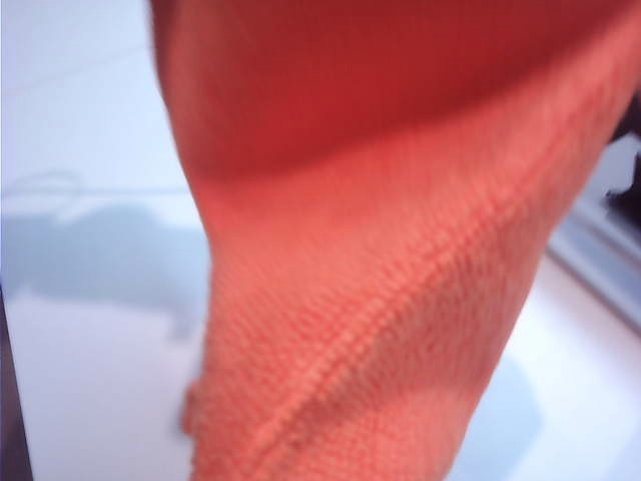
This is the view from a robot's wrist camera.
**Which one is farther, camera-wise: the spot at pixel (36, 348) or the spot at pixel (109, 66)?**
the spot at pixel (109, 66)

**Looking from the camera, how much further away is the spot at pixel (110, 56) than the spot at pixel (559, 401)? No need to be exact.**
241 mm

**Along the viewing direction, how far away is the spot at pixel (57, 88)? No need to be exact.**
457 mm

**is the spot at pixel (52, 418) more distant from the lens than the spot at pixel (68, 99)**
no

